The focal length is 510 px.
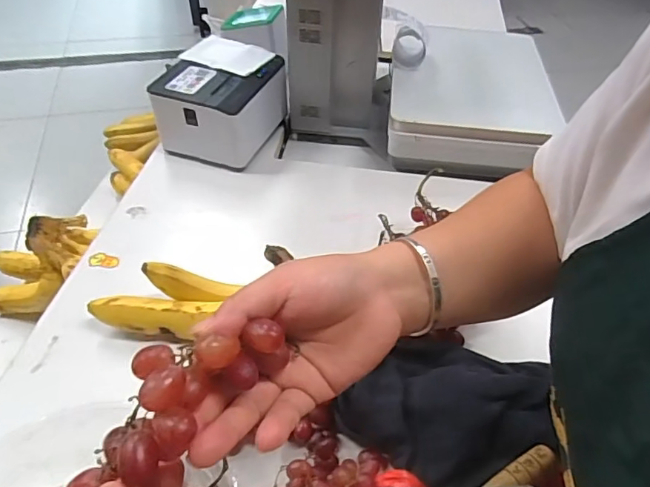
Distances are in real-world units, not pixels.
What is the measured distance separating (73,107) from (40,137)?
0.189 meters

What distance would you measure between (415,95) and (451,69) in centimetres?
8.6

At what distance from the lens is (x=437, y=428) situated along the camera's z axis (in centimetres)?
45.7

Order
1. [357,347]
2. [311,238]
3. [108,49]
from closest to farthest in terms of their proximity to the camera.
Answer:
[357,347], [311,238], [108,49]

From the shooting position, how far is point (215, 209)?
0.739 m

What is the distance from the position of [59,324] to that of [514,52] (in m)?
0.764

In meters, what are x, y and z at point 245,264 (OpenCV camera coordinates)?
(-0.102, 0.027, 0.672)

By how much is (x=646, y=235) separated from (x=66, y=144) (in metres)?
2.304

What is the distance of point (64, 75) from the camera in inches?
90.31

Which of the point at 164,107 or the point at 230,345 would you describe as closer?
the point at 230,345

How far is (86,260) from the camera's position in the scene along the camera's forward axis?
2.129 ft

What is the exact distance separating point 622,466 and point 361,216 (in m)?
0.519

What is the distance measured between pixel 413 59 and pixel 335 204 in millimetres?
302

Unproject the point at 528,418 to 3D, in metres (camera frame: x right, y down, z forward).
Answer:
(0.197, 0.169, 0.477)

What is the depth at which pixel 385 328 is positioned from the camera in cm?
29.4

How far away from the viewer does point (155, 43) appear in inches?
97.27

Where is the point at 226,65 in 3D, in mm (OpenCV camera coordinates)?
(-144, -263, 767)

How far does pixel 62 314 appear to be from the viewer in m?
0.590

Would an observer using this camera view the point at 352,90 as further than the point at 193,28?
No

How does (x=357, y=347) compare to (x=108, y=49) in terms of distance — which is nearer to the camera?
(x=357, y=347)

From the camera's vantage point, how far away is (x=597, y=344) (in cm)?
24.1

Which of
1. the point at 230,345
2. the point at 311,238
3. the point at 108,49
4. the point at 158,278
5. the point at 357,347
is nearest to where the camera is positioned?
the point at 230,345

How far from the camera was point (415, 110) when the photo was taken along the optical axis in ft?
2.526
